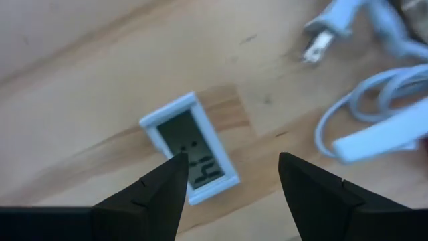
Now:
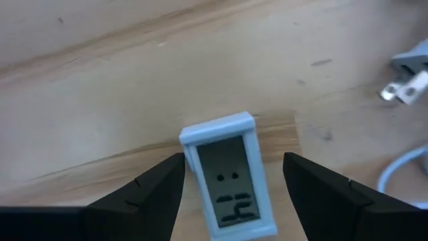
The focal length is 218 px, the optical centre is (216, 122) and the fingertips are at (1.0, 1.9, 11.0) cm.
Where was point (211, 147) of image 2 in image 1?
[168, 124]
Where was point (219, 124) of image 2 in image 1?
[168, 105]
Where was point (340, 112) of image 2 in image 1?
[273, 78]
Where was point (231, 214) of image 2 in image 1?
[201, 176]
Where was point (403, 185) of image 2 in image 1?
[338, 127]
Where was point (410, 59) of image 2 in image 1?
[313, 25]
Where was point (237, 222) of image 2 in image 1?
[208, 182]
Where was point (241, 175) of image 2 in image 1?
[199, 142]
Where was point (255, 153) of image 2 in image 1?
[205, 122]
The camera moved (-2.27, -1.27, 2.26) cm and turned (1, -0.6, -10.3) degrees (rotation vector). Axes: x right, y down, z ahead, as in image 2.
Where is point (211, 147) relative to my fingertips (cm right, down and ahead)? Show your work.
Match in image 1: (168, 124)
Lens distortion: small
Corrected for the turn = (168, 124) rotated by (-1, 0.6, 10.3) degrees = (170, 119)
Disparity in x = 170 - 211 = -41 px
Pixels from centre = 170 - 216 = -46 px
Depth = (focal length · move right - pixels from centre · move ahead) / disparity = (218 · (-2.27) - (-46) · 2.26) / (-41) = (-494.86 - (-103.96)) / (-41) = -390.9 / (-41) = 9.5 cm
Right of the camera = (x - centre x) · depth / focal length = (211 - 216) · 9.5 / 218 = -0.2 cm
Down from the camera = (y - centre y) · depth / focal length = (147 - 122) · 9.5 / 218 = 1.1 cm
From the fingertips = (right, down, depth) - fingertips = (-0.2, 1.1, 9.5) - (1.0, 1.9, 11.0) = (-1.2, -0.8, -1.5) cm
Between the fingers? maybe
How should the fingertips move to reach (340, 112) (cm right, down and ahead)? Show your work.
Match in image 1: (273, 78)
Lens distortion: small
Corrected for the turn = (273, 78) rotated by (-1, 0.6, 10.3) degrees = (282, 93)
Disparity in x = 282 - 340 = -58 px
Pixels from centre = 282 - 216 = 66 px
Depth = (focal length · move right - pixels from centre · move ahead) / disparity = (218 · (-2.27) - 66 · 2.26) / (-58) = (-494.86 - 149.16) / (-58) = -644.02 / (-58) = 11.1 cm
Right of the camera = (x - centre x) · depth / focal length = (340 - 216) · 11.1 / 218 = 6.3 cm
Down from the camera = (y - centre y) · depth / focal length = (112 - 122) · 11.1 / 218 = -0.5 cm
From the fingertips = (right, down, depth) - fingertips = (6.3, -0.5, 11.1) - (1.0, 1.9, 11.0) = (5.3, -2.4, 0.1) cm
Between the fingers? no
